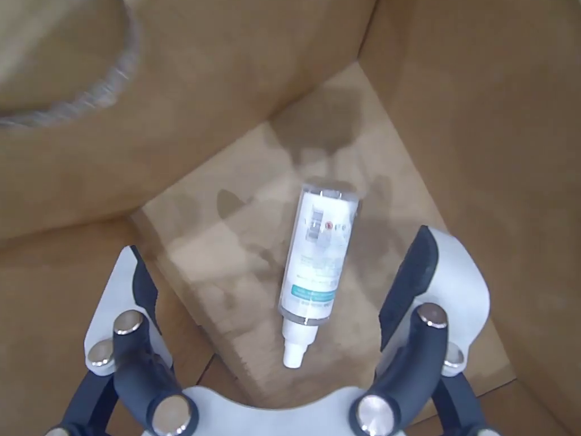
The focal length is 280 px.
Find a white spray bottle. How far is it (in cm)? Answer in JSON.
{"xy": [317, 253], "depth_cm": 18.4}
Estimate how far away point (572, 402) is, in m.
0.152
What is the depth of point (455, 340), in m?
0.072
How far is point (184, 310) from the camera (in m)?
0.244
